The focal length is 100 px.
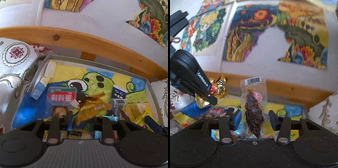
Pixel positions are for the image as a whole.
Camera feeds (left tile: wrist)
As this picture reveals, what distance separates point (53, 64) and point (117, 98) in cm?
19.8

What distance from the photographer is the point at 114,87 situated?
0.27 m

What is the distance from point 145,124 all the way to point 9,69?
0.32 metres

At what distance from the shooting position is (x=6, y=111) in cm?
13.9

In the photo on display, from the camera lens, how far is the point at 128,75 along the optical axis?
0.30 meters

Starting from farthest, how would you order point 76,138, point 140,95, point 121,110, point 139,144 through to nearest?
point 140,95 > point 121,110 > point 76,138 > point 139,144

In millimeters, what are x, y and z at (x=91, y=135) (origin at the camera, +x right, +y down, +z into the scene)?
(14, 90, 150)

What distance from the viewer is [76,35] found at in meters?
0.25

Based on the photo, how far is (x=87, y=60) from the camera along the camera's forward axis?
297 millimetres

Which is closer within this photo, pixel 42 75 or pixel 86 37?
pixel 42 75

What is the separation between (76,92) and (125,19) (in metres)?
0.30

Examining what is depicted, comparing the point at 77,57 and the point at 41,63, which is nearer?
the point at 41,63

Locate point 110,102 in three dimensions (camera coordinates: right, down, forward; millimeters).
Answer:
(62, 43, 217)

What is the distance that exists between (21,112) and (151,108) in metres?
0.35

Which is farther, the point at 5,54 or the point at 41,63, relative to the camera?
the point at 41,63

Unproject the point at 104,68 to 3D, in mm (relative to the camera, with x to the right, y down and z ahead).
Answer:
(63, -46, 289)

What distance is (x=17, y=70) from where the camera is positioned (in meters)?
0.17

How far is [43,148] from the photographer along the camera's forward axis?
0.156ft

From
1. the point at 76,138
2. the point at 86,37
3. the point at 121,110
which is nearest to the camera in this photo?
the point at 76,138

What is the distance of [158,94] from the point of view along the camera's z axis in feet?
0.85

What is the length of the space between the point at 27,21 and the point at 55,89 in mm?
283

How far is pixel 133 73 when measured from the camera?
32.0cm

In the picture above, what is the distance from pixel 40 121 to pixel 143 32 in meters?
0.42
